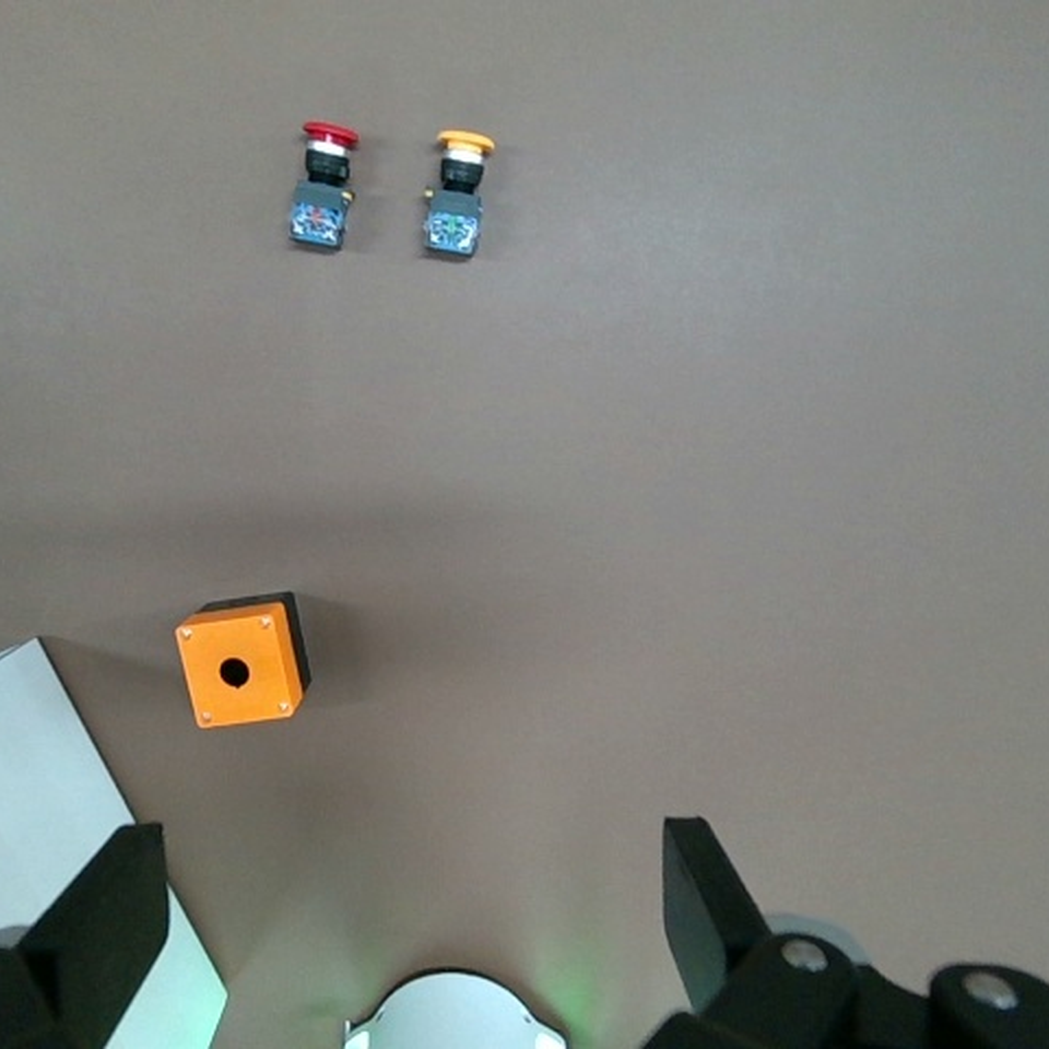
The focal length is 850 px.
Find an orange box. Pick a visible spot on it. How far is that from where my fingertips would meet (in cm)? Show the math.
Where the fingertips would meet: at (414, 835), depth: about 16.4 cm
Orange box: at (239, 645), depth: about 59.2 cm
Ahead = object depth - fingertip depth = 59.2 - 16.4 = 42.8 cm
Right of the fingertips: about -15.1 cm
Down from the fingertips: about 2.3 cm
Total distance = sqrt(ahead^2 + right^2 + down^2) = sqrt(42.8^2 + (-15.1)^2 + 2.3^2) = 45.4 cm
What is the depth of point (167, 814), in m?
0.69
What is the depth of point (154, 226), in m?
0.60
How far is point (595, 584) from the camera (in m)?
0.64
